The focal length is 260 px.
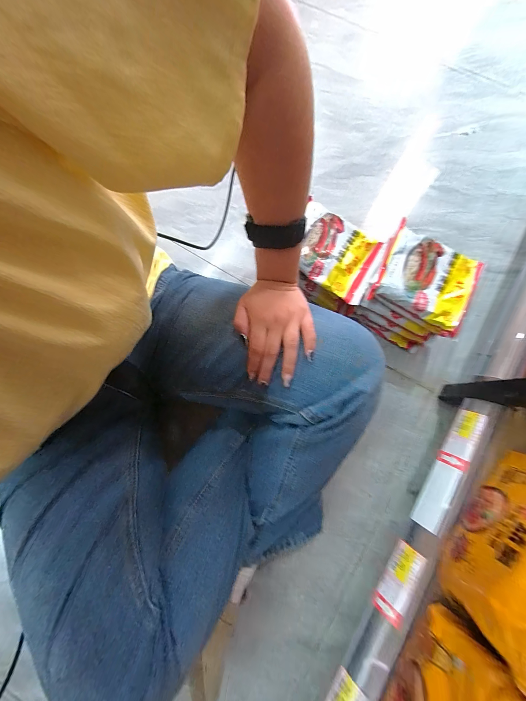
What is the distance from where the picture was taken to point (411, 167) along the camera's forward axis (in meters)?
0.603

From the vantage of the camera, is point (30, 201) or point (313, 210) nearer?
point (30, 201)

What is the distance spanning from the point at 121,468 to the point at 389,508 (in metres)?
0.457

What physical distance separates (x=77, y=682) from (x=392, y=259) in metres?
0.610

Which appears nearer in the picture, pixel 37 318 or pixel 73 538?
pixel 37 318

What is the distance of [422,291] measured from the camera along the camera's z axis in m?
0.400

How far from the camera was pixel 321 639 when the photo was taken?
0.432 m

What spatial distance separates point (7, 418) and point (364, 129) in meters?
0.862

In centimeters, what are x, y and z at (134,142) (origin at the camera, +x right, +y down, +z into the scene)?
(-7.6, -12.3, 15.1)

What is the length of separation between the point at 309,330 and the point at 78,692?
41.7cm

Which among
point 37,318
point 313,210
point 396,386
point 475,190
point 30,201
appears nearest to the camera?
point 30,201

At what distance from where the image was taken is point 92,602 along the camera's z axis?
25.8 cm

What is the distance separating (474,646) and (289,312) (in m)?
0.408

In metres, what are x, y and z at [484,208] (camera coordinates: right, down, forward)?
(0.513, -0.330, 0.593)

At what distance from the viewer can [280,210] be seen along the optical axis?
26.8cm

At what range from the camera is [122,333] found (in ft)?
0.700

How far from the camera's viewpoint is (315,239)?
444mm

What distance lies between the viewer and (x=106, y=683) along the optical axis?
24.0 centimetres

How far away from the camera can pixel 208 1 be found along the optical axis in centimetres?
14.0

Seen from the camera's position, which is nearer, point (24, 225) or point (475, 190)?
point (24, 225)

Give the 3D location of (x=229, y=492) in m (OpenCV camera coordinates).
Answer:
(-0.046, 0.195, 0.351)

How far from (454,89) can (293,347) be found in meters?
0.891

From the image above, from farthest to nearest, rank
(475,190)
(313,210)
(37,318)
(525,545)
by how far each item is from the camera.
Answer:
1. (475,190)
2. (313,210)
3. (525,545)
4. (37,318)
